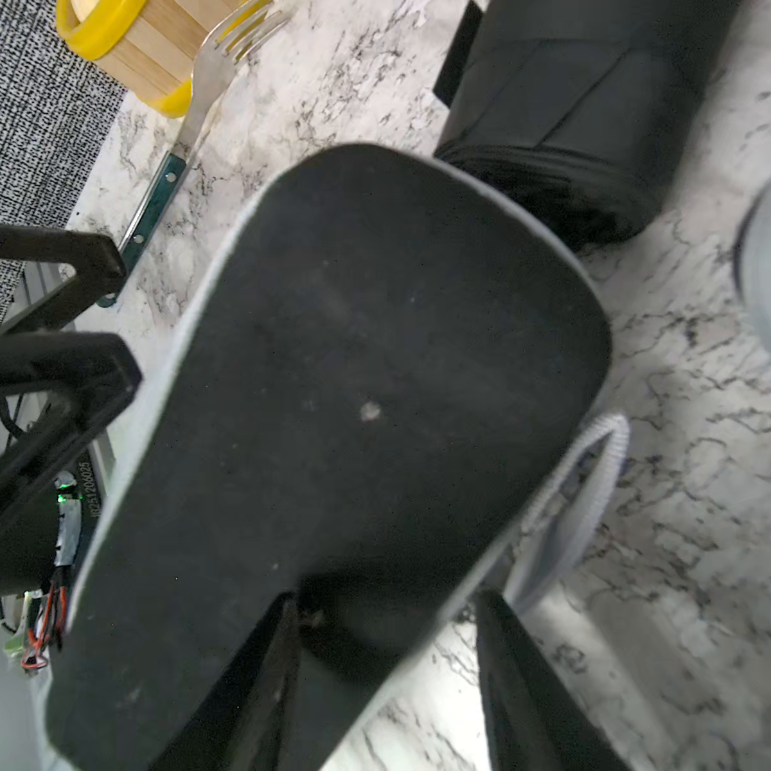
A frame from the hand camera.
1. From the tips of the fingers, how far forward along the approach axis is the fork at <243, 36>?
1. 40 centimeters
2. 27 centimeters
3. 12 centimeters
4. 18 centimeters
2. 27 centimeters
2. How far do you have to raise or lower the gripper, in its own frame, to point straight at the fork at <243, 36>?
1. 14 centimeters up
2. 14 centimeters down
1. 14 centimeters up
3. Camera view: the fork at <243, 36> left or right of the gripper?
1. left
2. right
1. left
